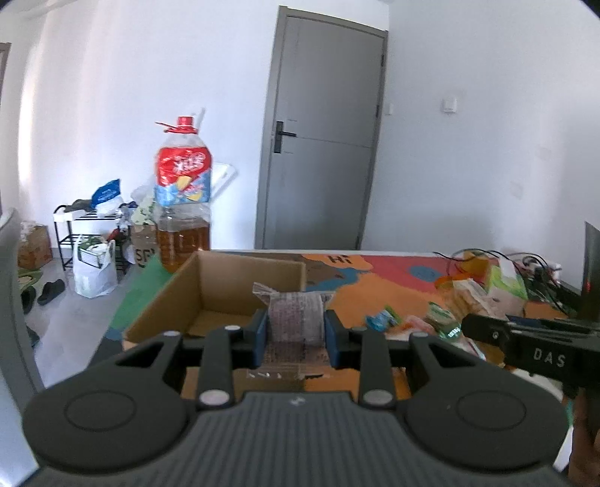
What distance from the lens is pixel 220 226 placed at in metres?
2.047

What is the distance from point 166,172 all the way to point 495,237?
3.944 ft

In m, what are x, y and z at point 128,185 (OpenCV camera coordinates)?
(-1.259, -0.479, 1.779)

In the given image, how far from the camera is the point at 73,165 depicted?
1.601m

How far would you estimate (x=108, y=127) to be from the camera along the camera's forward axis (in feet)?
5.161

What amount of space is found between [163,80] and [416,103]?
172.7 cm

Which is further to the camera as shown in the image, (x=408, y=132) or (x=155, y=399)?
(x=408, y=132)

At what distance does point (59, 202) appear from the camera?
5.469 ft

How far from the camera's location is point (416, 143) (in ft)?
4.997

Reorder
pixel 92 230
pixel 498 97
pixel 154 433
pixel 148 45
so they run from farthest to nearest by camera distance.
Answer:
pixel 92 230 > pixel 148 45 > pixel 498 97 > pixel 154 433

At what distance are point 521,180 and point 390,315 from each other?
919 millimetres

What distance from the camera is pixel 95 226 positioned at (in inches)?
70.60

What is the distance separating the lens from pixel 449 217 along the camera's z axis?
4.182 ft

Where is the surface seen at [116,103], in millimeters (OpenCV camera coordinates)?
(-1317, -1074, 1521)

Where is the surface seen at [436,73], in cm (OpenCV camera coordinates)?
(81.6, -103.1, 123.2)

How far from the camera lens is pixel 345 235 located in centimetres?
230.0

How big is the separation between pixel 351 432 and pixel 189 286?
34.1 centimetres

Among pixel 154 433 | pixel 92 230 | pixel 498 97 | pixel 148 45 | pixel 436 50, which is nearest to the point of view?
pixel 154 433

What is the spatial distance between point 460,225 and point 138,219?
1831 mm

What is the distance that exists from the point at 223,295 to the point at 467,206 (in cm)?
121.5

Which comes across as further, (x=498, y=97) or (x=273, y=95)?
(x=273, y=95)

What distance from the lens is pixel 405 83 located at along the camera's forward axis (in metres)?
1.561

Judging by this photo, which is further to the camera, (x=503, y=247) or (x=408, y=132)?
(x=408, y=132)
